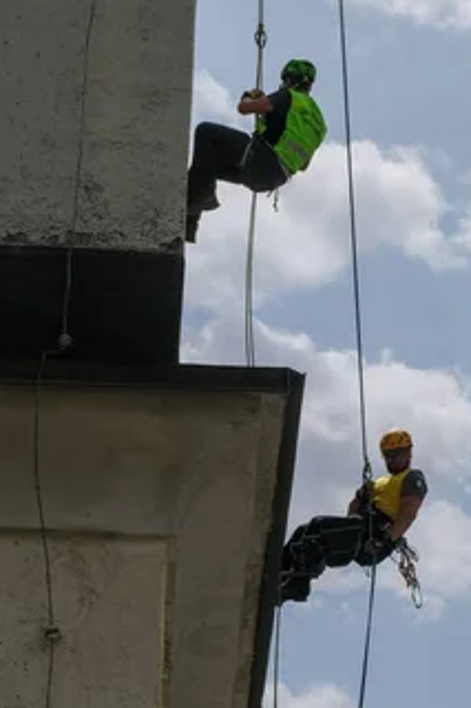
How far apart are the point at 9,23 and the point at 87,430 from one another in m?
1.92

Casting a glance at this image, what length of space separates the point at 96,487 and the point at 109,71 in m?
1.81

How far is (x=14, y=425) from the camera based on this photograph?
1108 cm

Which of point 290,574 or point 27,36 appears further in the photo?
point 290,574

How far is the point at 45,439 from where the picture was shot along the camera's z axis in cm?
1111

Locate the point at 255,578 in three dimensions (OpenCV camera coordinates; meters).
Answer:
(0.07, 0.75, 12.06)

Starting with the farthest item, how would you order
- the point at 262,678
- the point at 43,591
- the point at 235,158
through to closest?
the point at 235,158 > the point at 262,678 > the point at 43,591

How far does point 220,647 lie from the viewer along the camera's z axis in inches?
488

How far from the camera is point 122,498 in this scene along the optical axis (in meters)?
11.1

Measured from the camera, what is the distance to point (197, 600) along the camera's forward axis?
12.0 metres

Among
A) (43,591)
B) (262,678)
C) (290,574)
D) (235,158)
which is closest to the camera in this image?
(43,591)

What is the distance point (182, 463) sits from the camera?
1123cm

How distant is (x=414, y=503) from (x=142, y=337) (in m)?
10.9

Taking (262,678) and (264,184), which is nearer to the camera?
(262,678)

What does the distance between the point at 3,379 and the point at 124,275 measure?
3.23ft

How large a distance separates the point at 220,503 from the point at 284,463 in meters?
0.33

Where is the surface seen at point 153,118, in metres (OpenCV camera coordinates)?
(-0.28, -0.80, 12.20)

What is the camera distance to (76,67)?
12.3m

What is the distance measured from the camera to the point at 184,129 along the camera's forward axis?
12192mm

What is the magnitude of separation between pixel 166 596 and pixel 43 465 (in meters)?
0.56

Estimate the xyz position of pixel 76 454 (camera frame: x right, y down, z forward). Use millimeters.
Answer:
(-493, 311, 11128)

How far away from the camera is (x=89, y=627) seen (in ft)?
35.5

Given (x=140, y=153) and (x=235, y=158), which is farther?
(x=235, y=158)
